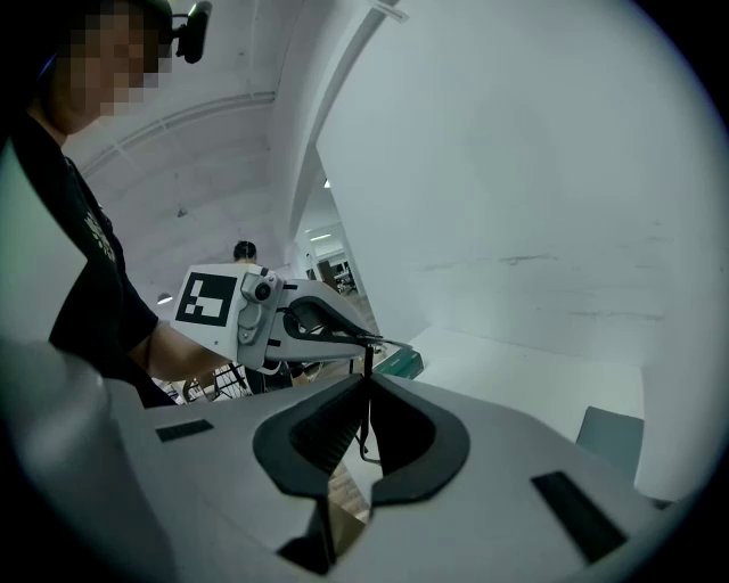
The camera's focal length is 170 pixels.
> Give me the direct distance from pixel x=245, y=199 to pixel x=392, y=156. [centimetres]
My estimate is 445.6cm.
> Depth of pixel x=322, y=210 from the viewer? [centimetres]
Around 427.2cm.
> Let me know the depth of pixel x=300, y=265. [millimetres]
It's roughly 4575mm from the lens.
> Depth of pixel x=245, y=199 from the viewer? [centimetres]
Roughly 340.7cm.
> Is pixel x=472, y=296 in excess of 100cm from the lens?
No
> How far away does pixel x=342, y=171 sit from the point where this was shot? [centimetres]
Maybe 92.7cm.
